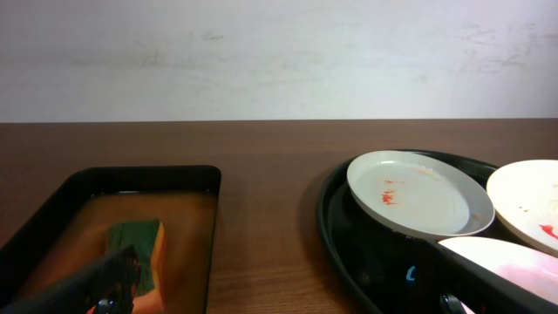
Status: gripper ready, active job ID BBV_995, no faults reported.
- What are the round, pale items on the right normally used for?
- Serving or holding food
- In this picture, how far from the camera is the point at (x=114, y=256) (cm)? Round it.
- About 8 centimetres
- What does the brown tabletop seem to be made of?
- Wood, or a wood-look material
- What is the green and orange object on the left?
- It looks like a sponge with a green side and an orange side.
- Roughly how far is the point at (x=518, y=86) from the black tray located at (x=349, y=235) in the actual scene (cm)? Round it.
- About 64 centimetres
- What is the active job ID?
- The active job ID is BBV_995.
